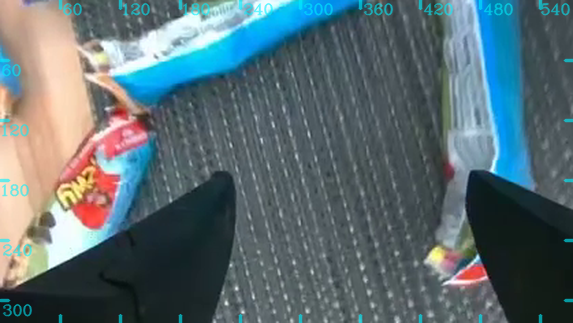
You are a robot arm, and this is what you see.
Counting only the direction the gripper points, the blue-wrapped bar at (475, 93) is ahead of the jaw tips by two inches.
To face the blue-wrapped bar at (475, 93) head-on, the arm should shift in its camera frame up.
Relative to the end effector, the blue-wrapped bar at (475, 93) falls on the right.
